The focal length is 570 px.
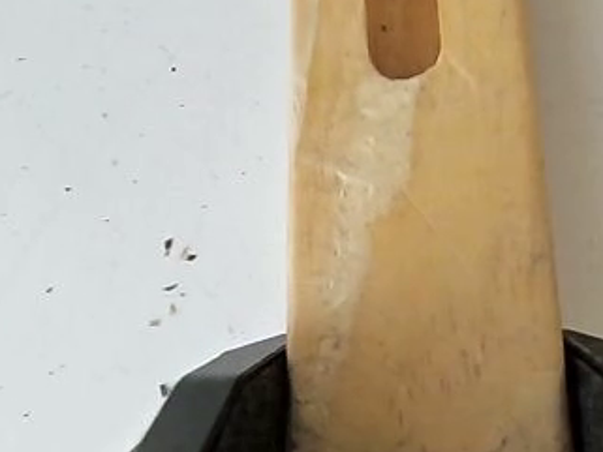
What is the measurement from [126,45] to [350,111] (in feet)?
0.203

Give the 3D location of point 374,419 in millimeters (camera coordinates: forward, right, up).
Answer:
(75, 10, -26)

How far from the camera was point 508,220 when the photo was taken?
0.263ft

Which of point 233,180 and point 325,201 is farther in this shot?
point 233,180

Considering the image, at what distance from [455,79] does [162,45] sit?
68mm

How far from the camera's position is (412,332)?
7.8 cm

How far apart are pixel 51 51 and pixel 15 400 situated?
72 mm

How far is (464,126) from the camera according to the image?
8.7 centimetres

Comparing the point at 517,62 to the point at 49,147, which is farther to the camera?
the point at 49,147

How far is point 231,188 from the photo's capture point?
11.9 centimetres

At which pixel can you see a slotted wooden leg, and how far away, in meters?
(417, 239), 0.083 meters

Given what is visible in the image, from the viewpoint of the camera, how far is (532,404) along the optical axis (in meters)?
0.069

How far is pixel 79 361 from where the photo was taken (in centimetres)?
11.0

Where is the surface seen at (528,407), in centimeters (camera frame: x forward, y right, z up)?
(6.9, 3.0, -2.4)

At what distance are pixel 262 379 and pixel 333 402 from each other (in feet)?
0.034

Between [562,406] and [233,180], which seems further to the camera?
[233,180]

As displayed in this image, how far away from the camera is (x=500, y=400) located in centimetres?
7.1

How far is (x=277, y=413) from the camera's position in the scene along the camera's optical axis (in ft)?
0.257
